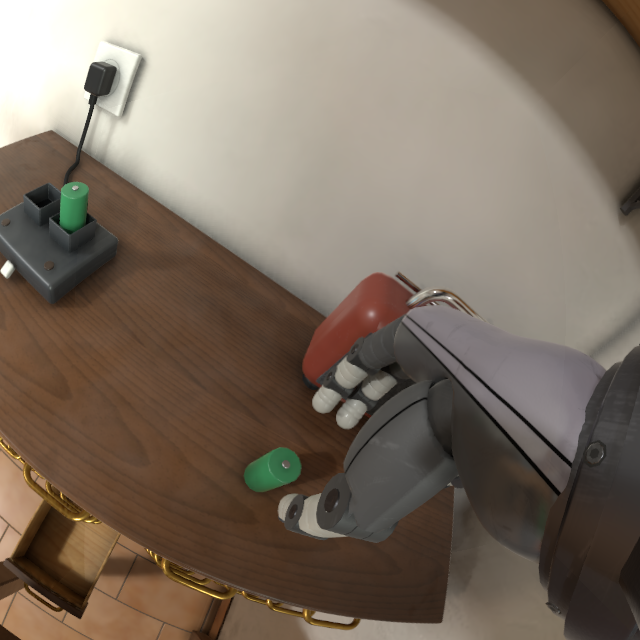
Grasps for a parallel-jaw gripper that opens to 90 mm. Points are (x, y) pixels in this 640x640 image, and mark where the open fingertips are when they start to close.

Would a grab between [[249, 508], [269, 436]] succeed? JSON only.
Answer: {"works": true}

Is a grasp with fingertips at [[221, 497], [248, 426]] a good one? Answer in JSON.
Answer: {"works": false, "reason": "slips"}

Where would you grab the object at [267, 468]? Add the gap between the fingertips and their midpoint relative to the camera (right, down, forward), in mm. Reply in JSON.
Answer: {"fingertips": [[252, 445], [281, 501]], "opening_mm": 47, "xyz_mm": [-39, 113, 208]}

